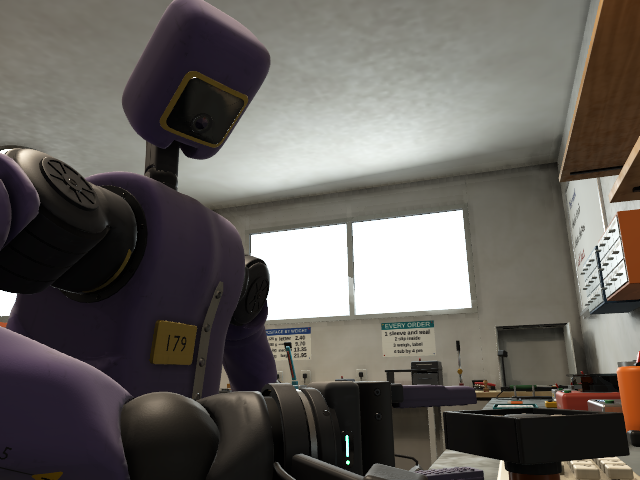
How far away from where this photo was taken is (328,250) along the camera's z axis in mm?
4621

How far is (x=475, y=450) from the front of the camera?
0.34 m

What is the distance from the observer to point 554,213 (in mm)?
4039

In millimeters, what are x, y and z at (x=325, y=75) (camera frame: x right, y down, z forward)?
(30, -896, 2881)

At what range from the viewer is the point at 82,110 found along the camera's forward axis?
3195mm

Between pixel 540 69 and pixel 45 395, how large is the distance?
311.6 centimetres

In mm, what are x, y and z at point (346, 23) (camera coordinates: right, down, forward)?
(123, -1008, 2463)

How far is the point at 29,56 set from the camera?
2660mm

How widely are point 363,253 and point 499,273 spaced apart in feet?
3.64

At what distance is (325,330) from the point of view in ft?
14.54

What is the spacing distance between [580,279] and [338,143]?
1.86 metres

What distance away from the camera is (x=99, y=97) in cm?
305.4

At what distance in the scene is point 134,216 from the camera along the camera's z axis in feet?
1.56

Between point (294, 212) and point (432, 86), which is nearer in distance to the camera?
point (432, 86)

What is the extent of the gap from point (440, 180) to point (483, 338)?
132.4 cm

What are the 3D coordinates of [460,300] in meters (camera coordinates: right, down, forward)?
(1.102, 0.474, 4.148)

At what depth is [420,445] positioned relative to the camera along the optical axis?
397.1 cm

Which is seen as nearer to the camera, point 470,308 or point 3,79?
point 3,79

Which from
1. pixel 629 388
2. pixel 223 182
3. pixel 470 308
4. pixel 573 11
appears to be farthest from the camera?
pixel 223 182

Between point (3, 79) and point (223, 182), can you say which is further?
point (223, 182)

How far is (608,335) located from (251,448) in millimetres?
3002

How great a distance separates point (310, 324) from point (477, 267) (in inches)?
57.01

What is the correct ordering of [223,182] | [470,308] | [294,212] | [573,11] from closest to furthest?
[573,11] → [470,308] → [223,182] → [294,212]
